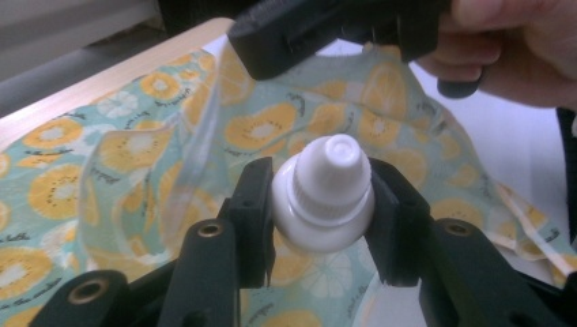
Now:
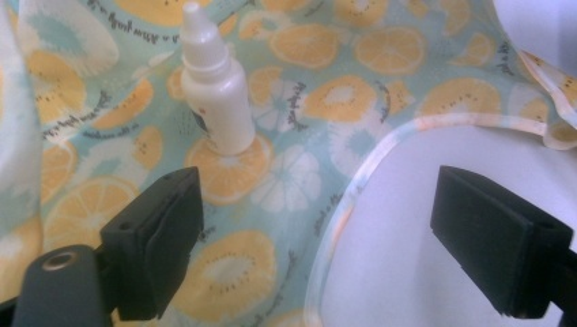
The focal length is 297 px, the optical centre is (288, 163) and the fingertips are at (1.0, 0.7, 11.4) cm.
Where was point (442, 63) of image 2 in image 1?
[440, 182]
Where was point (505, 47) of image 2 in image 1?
[485, 175]
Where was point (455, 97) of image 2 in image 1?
[449, 213]
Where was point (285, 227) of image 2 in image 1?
[328, 310]
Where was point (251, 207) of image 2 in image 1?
[301, 291]
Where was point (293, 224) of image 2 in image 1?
[333, 307]
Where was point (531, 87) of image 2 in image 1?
[503, 211]
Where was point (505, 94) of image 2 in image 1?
[485, 214]
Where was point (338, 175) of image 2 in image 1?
[364, 271]
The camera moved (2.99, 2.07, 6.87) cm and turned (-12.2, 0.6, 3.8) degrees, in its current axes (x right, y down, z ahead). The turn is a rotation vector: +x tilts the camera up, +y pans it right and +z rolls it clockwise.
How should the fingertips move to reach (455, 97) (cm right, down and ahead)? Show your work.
In image 1: (449, 213)
Lens distortion: small
With the camera's turn undone = (449, 213) rotated by (12.2, -0.6, -3.8) degrees = (444, 139)
Parallax in y = 139 - 97 = 42 px
Pixels from centre = 139 - 163 = -24 px
Depth = (focal length · move down - pixels from centre · move ahead) / parallax = (297 · 2.07 - (-24) · 6.87) / 42 = (614.79 - (-164.88)) / 42 = 779.67 / 42 = 18.6 cm
Right of the camera = (x - centre x) · depth / focal length = (455 - 288) · 18.6 / 297 = 10.5 cm
Down from the camera = (y - centre y) · depth / focal length = (97 - 163) · 18.6 / 297 = -4.1 cm
Offset = (right, down, depth) - fingertips = (10.5, -4.1, 18.6) - (1.0, 0.7, 11.4) = (9.5, -4.8, 7.2) cm
If I closed now, would that point be between the fingertips? no
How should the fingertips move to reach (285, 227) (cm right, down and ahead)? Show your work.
In image 1: (328, 310)
Lens distortion: small
With the camera's turn undone = (328, 310) rotated by (12.2, -0.6, -3.8) degrees = (329, 235)
Parallax in x = 329 - 285 = 44 px
Pixels from centre = 329 - 288 = 41 px
Depth = (focal length · move right - pixels from centre · move ahead) / parallax = (297 · 2.99 - 41 · 6.87) / 44 = (888.03 - 281.67) / 44 = 606.36 / 44 = 13.8 cm
Right of the camera = (x - centre x) · depth / focal length = (285 - 288) · 13.8 / 297 = -0.1 cm
Down from the camera = (y - centre y) · depth / focal length = (227 - 163) · 13.8 / 297 = 3.0 cm
Offset = (right, down, depth) - fingertips = (-0.1, 3.0, 13.8) - (1.0, 0.7, 11.4) = (-1.1, 2.3, 2.4) cm
If I closed now, would that point be between the fingertips? no
